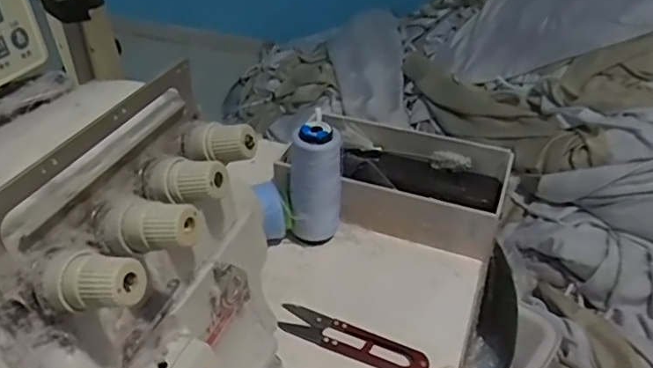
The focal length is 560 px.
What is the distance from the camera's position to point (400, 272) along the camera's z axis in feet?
1.598

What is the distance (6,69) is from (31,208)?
10.2 centimetres

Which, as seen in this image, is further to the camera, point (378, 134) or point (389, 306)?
point (378, 134)

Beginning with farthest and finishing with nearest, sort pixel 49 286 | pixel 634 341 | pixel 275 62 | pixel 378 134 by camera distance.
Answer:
pixel 275 62
pixel 634 341
pixel 378 134
pixel 49 286

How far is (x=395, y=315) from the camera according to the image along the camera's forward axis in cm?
44.6

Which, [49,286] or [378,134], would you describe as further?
[378,134]

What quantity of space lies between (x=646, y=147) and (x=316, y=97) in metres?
0.904

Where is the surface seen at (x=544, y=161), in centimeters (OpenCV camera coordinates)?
(53.0, -5.5, 138.3)

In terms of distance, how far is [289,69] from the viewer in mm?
2024

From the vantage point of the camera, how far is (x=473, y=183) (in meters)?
0.546

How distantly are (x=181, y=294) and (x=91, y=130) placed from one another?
104mm

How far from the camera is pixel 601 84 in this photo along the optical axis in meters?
1.378

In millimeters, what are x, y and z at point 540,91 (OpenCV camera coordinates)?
(538, -233, 1427)

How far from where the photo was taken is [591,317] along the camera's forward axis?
1197mm

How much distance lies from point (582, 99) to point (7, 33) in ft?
4.397

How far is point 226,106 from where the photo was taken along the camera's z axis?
218.7 cm

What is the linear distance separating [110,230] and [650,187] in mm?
1371

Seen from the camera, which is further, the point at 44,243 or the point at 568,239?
the point at 568,239

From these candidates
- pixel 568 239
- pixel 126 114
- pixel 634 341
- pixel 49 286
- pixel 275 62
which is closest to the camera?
pixel 49 286

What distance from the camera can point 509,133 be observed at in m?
1.520

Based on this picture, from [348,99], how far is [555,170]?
65.6 cm

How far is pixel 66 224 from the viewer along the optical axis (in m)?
0.218

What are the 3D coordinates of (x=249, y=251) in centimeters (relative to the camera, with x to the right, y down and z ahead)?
(-4.8, 4.2, 35.3)
